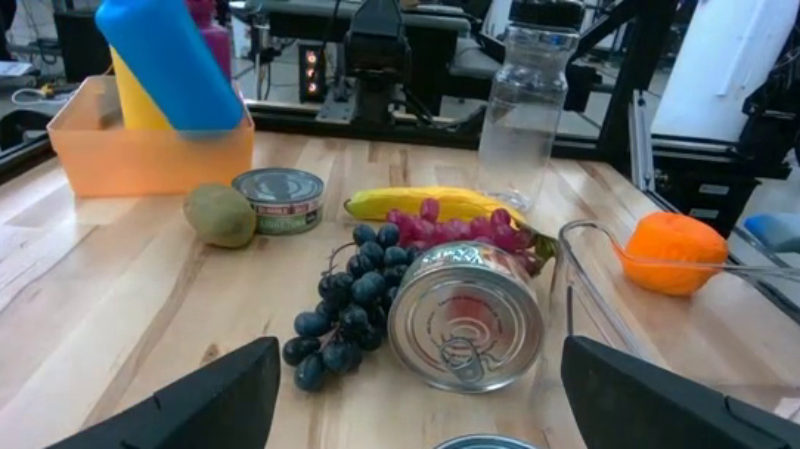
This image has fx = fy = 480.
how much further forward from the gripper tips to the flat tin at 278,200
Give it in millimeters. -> It's 314 mm.
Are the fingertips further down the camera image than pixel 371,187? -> Yes.
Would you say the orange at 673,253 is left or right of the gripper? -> Right for the orange at 673,253.
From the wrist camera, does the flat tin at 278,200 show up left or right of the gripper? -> Left.
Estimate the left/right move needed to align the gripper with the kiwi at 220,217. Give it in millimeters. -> My estimate is 139 mm to the left.
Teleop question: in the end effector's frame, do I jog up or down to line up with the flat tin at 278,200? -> The gripper should go down.
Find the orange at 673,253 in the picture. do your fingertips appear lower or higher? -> In the picture, the fingertips appear lower than the orange at 673,253.
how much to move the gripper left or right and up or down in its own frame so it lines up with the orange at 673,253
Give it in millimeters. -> To center the orange at 673,253 on the tool axis, the gripper moves 226 mm to the right and 63 mm down.
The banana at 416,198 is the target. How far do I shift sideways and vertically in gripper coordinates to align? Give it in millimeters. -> It's 23 mm to the right and 37 mm down in the gripper's frame.
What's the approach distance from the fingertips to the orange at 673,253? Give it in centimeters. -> Roughly 27.1 cm ahead of the tips.
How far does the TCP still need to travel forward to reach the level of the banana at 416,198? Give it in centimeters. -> 36.0 cm.
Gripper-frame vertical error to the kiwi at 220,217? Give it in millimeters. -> The up/down offset of the kiwi at 220,217 from the tool axis, in the gripper's frame, is 35 mm down.
